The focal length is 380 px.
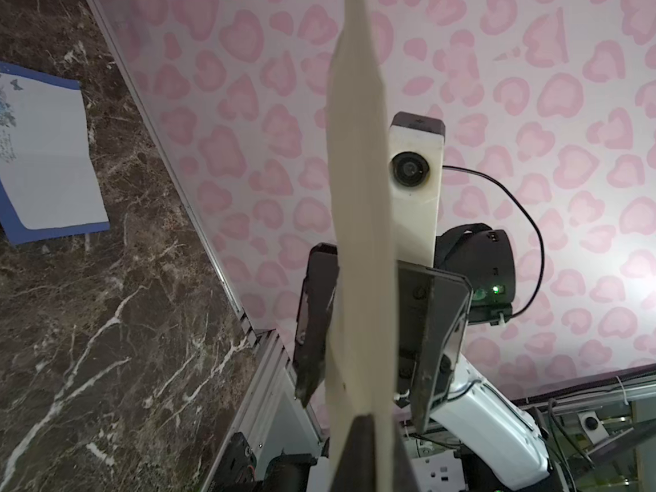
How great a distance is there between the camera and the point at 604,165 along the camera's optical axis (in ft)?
1.89

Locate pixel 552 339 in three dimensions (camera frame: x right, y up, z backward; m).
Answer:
(0.454, -0.175, -0.730)

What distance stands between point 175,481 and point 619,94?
801 mm

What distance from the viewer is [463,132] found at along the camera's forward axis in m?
0.60

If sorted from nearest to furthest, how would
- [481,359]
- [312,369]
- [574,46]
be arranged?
[312,369] < [574,46] < [481,359]

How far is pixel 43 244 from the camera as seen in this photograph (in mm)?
425

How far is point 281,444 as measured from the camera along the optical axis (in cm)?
74.6

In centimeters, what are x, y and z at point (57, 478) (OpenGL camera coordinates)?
(-24.0, -19.6, -39.8)

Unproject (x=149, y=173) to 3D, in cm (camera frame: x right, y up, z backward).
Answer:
(-25.0, 10.1, -58.2)

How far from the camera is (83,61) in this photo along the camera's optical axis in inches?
20.20

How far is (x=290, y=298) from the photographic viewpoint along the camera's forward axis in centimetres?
80.0

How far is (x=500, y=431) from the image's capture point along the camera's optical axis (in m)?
0.38

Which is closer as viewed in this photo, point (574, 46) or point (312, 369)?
point (312, 369)

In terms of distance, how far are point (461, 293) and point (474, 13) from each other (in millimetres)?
488

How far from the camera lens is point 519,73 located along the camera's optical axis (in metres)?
0.54

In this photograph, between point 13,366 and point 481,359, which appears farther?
point 481,359

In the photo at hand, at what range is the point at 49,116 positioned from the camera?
452 millimetres

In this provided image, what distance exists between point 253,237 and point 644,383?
794mm

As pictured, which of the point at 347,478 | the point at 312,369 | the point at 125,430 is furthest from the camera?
the point at 125,430

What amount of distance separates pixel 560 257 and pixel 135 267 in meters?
0.68

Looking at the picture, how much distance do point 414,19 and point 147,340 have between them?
0.55 m

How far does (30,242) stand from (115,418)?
192 millimetres

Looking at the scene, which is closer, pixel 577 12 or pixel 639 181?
pixel 577 12
